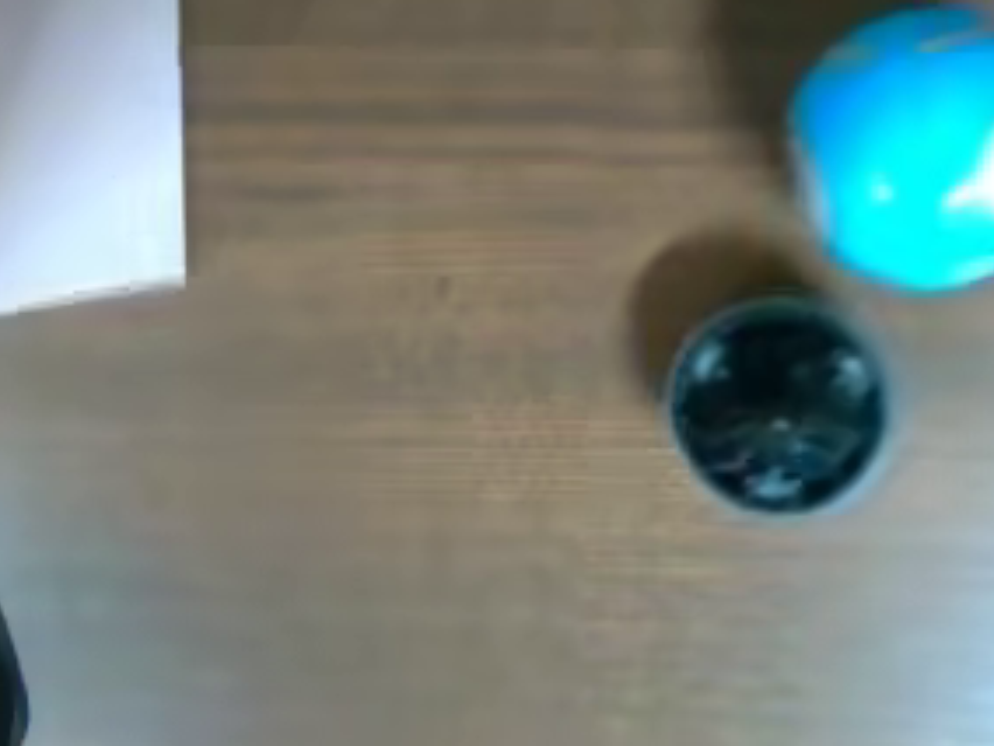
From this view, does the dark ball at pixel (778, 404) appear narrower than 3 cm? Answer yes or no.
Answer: No
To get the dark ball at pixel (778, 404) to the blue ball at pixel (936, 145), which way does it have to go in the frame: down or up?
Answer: Up
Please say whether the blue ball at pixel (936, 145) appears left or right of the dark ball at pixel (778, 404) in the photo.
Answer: Right
